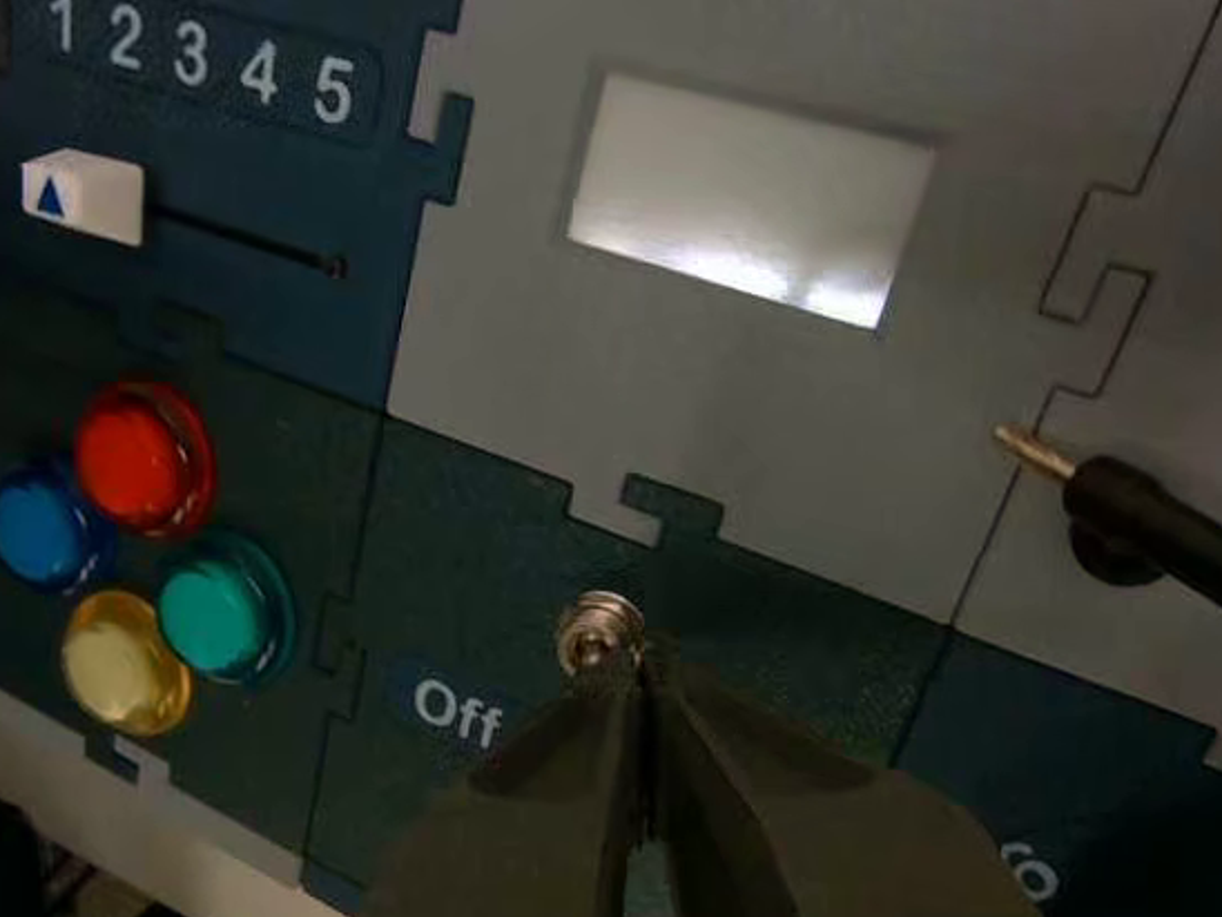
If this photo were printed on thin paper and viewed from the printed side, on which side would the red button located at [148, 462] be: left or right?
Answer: left
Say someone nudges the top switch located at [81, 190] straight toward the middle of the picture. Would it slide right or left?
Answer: right
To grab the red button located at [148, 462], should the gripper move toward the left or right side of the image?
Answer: left
